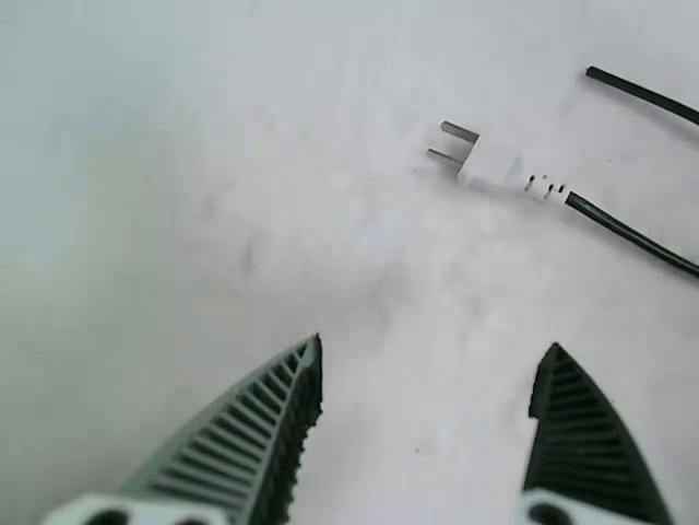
1. Determine whether the spot at pixel (469, 431) or the spot at pixel (155, 81) is closer to the camera.
spot at pixel (469, 431)
2. Determine whether the spot at pixel (259, 49) or the spot at pixel (555, 434) is closer to the camera.
spot at pixel (555, 434)
3. Estimate the camera's range to the spot at pixel (160, 293). Give it in mm. Number only.
167
4. How far is it from the spot at pixel (156, 26) over to the spot at pixel (160, 293), in mm? Number only.
100
5. How much is the distance from the spot at pixel (116, 184) to the spot at pixel (555, 434), in mm? Number only.
156
